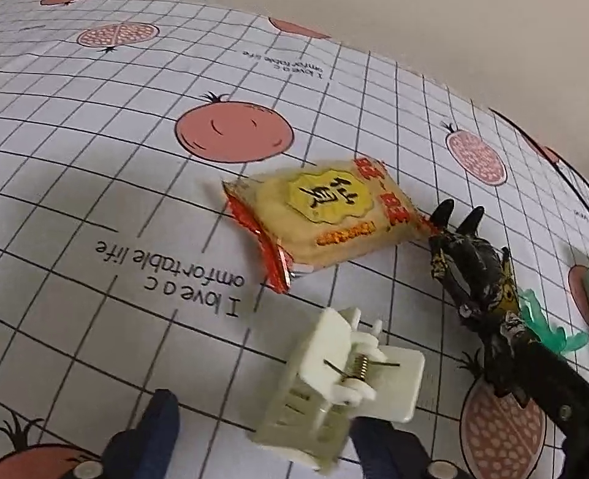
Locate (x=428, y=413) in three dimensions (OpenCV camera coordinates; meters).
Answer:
(0.056, 0.068, 0.135)

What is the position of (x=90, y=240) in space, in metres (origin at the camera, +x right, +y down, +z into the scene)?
(-0.085, -0.002, 0.142)

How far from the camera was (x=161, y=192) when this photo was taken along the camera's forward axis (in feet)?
0.547

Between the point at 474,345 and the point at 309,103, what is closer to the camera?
the point at 474,345

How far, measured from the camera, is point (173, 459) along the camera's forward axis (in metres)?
0.101

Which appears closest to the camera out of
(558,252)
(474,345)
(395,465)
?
(395,465)

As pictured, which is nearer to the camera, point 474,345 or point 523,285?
point 474,345

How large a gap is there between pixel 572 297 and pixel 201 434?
0.252 m

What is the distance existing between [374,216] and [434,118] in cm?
18.1

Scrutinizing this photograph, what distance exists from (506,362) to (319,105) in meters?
0.194

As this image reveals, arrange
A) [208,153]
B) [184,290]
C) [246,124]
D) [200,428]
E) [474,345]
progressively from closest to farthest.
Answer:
[200,428]
[184,290]
[474,345]
[208,153]
[246,124]

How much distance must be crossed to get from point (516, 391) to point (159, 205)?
0.174 meters

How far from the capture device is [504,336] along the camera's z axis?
13.5 cm

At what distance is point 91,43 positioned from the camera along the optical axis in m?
0.249

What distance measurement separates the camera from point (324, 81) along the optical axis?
0.271m

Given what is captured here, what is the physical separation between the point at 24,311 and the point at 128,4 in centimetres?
34.7

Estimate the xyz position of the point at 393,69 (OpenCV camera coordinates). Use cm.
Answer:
(9.7, -16.6, 33.0)

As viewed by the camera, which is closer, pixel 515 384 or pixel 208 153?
pixel 515 384

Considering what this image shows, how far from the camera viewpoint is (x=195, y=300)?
139 millimetres

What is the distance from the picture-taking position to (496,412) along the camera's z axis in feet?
0.469

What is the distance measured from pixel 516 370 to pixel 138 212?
0.173 meters

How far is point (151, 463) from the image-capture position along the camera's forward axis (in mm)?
74

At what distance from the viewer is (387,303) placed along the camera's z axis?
6.37 inches
